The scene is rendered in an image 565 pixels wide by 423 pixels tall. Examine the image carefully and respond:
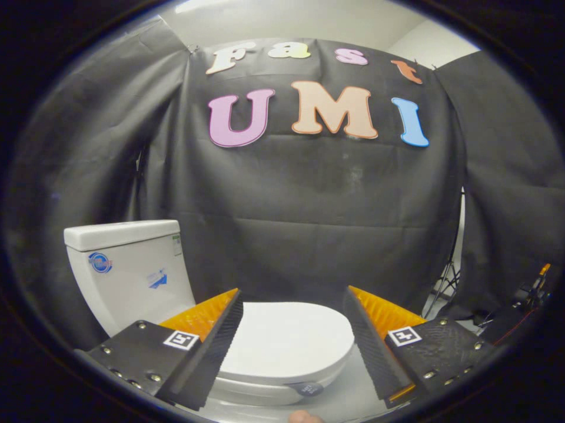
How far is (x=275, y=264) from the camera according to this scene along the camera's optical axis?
70.3 cm

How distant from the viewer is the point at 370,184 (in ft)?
2.21

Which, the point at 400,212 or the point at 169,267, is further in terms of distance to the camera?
the point at 400,212

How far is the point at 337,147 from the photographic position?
0.69 metres

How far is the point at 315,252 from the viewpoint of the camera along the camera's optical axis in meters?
0.69

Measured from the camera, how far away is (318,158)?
2.302ft

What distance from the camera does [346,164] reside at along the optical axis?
27.04 inches

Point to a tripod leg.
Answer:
[445, 285]

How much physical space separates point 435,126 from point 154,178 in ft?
4.34

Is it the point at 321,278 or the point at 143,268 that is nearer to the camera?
the point at 143,268

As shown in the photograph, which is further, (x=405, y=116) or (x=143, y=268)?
(x=405, y=116)

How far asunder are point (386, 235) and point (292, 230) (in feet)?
1.19

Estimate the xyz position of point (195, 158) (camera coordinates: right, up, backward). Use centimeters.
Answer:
(-38.7, 27.3, -77.0)

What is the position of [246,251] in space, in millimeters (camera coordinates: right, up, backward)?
(-141, -177, -722)

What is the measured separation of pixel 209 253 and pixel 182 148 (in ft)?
1.83

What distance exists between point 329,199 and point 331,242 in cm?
18.3

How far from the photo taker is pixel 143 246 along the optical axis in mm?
348

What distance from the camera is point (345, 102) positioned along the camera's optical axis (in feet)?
2.22
